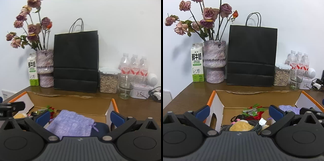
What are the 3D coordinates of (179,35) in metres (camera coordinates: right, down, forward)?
(-0.469, -0.334, 0.499)

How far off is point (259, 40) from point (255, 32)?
4.9 cm

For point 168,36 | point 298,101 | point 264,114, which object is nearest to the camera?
point 264,114

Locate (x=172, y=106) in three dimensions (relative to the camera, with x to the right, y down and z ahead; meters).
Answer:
(-0.278, 0.100, 0.273)

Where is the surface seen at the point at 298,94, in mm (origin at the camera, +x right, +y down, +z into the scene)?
(218, 54, 315)

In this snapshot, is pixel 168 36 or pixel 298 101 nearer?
pixel 298 101

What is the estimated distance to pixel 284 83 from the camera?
520 mm

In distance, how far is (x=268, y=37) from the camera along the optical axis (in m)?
0.427

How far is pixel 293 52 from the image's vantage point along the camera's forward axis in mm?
521

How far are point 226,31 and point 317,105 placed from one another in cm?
58.6

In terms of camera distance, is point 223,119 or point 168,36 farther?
point 168,36

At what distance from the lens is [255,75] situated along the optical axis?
1.610ft

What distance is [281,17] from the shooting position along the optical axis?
47.4 centimetres

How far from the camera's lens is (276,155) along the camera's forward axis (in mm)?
36

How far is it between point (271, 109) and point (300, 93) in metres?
0.261

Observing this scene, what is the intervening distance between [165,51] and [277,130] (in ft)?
2.814

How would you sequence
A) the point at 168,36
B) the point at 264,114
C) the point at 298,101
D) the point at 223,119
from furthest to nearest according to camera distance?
the point at 168,36 > the point at 298,101 > the point at 264,114 > the point at 223,119

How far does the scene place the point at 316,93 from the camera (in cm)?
44.2

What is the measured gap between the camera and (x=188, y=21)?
0.340 metres

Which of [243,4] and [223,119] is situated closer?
[223,119]

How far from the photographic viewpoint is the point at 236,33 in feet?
1.404

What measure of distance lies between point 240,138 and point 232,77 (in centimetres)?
44.7

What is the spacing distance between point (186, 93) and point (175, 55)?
0.388 metres
